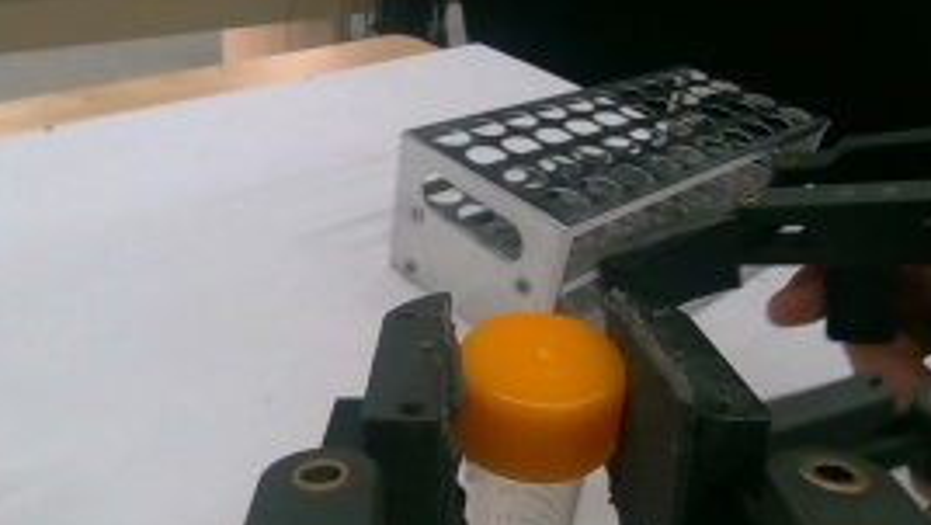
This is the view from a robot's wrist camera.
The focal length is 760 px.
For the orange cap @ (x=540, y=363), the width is nineteen millimetres.
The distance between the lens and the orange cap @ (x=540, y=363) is ninety-nine millimetres.
